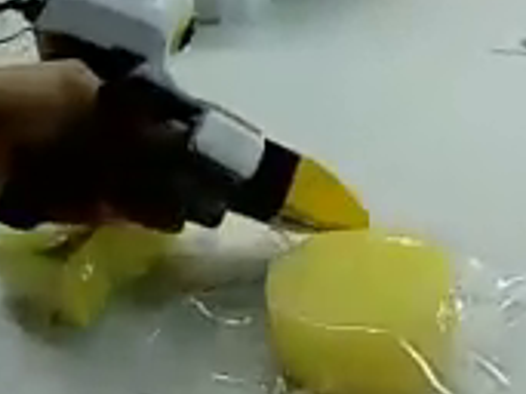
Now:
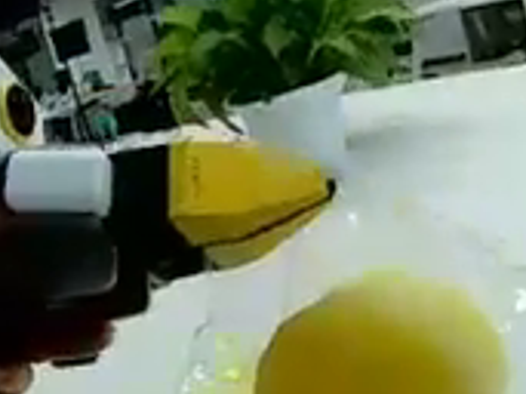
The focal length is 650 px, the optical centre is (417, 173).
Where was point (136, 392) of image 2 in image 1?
hidden
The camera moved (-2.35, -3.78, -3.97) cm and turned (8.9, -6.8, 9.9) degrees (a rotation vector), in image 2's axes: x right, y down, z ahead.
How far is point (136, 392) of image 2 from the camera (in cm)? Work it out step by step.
Same point in image 1: hidden, so can't triangulate
Depth ≈ 46.3 cm
